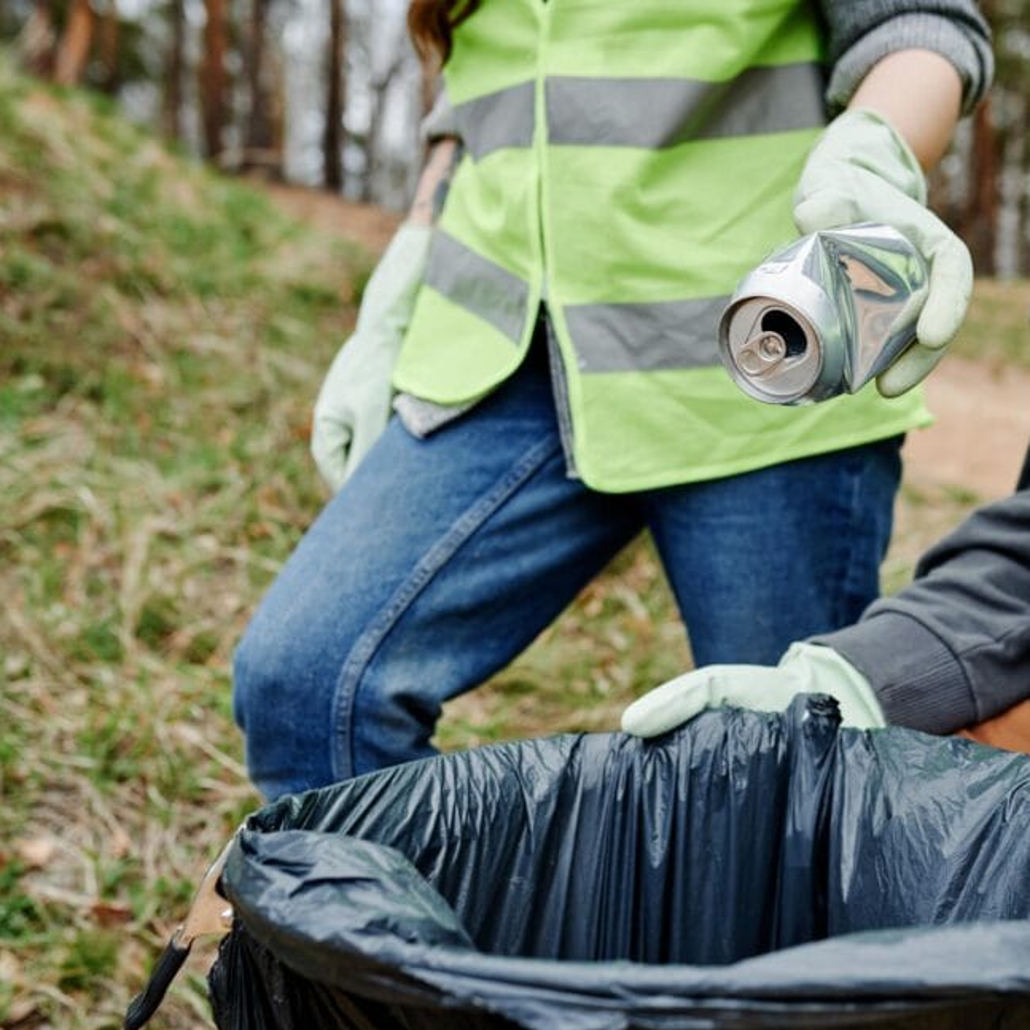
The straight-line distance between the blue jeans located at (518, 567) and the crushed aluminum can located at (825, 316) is 0.4m.
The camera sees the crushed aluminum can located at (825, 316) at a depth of 1.0m.
